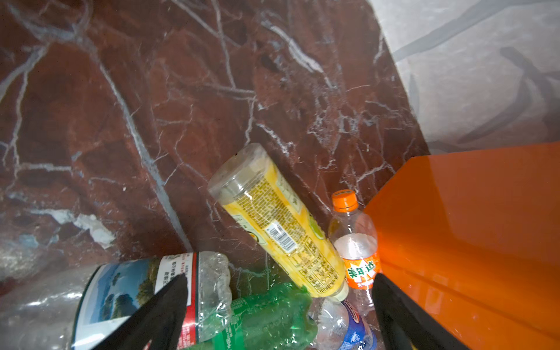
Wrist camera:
In Hebrew reading order, which of the orange-label bottle @ [362, 269] or the yellow-labelled bottle @ [249, 187] would be read last?
=> the yellow-labelled bottle
Flicking between left and right images of a stereo camera here, which would appear to jump less: the orange-label bottle @ [362, 269] or the yellow-labelled bottle @ [249, 187]?
=> the orange-label bottle
If a depth cutoff kept only the closer of the yellow-labelled bottle @ [249, 187] and the orange-label bottle @ [362, 269], would the yellow-labelled bottle @ [249, 187] be cut out?
=> no
Is pulling the orange-label bottle @ [362, 269] to the left in the photo a way to move it away from the yellow-labelled bottle @ [249, 187]?
=> no
